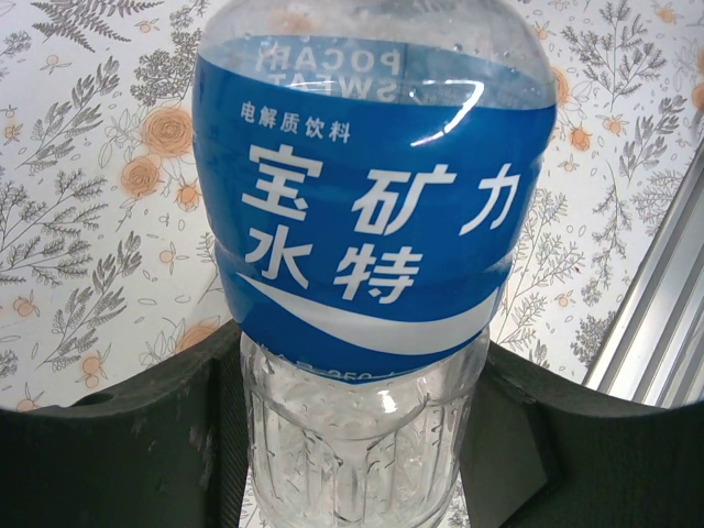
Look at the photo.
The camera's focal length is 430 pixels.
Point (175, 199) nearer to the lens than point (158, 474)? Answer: No
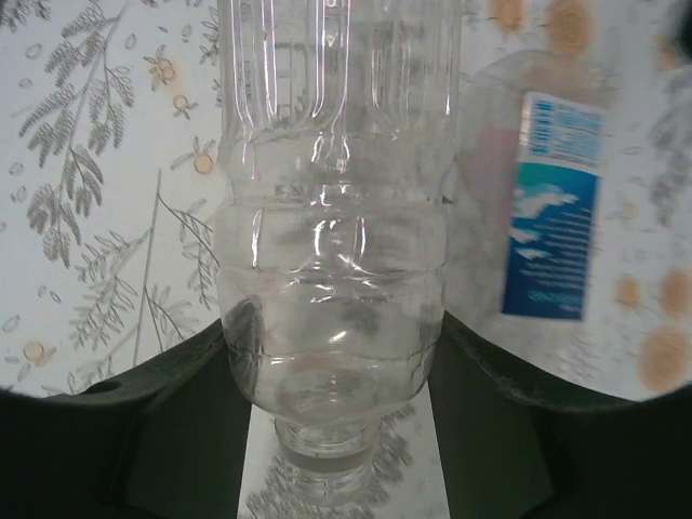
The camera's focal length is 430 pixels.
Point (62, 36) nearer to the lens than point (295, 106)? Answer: No
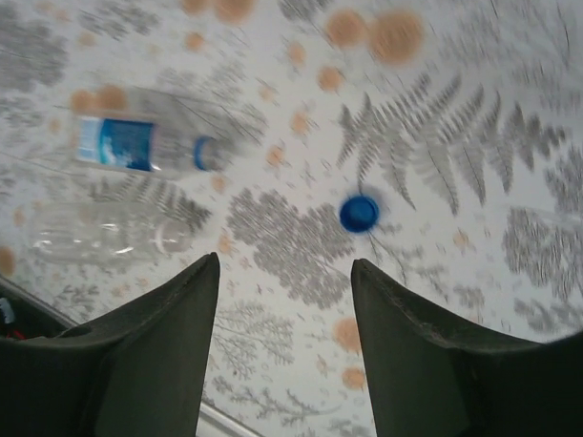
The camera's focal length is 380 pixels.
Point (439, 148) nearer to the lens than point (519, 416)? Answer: No
